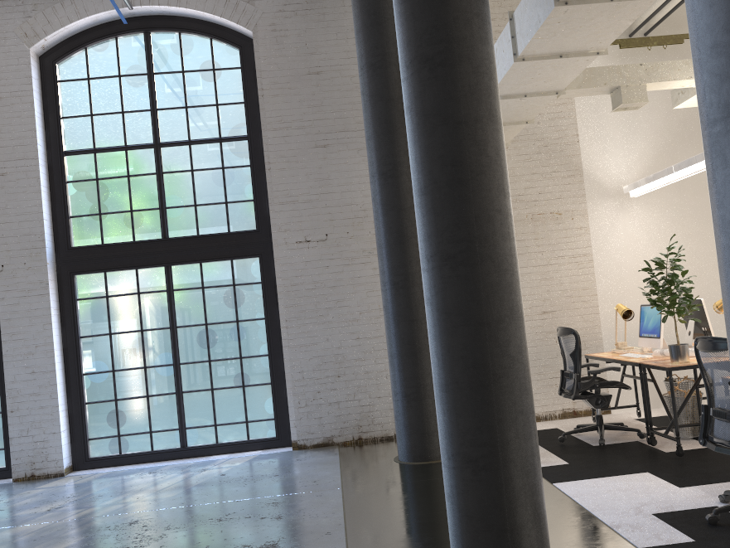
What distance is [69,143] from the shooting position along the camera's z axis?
8507 millimetres

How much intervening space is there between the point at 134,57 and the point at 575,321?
234 inches

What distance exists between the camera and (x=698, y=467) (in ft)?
18.2

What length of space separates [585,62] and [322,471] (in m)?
4.21

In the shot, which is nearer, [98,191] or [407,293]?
[407,293]

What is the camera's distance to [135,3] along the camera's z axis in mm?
8308

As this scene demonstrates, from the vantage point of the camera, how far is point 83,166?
8496 millimetres

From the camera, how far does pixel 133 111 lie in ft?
28.0

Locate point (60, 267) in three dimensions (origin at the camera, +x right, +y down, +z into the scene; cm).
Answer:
(-346, -8, 836)

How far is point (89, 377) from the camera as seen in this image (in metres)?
8.37

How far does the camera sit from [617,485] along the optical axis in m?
5.29

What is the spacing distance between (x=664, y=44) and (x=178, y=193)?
5.83 metres

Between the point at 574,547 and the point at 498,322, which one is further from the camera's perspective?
the point at 574,547

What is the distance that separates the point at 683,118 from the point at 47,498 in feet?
26.0

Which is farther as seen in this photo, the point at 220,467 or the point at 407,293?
the point at 220,467

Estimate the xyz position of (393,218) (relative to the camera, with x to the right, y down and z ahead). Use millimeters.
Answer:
(265, -521, 6901)

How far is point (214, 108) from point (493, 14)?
135 inches

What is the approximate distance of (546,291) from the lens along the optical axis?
836cm

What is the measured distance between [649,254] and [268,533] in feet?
18.3

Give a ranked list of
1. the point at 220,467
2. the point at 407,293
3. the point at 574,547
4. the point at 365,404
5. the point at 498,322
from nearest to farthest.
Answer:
the point at 498,322 → the point at 574,547 → the point at 407,293 → the point at 220,467 → the point at 365,404

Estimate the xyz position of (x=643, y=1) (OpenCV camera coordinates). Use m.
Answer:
(1.56, -1.53, 4.12)

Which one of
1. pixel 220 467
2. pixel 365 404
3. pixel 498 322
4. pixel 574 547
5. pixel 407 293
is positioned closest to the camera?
pixel 498 322

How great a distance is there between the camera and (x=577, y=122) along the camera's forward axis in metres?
8.49
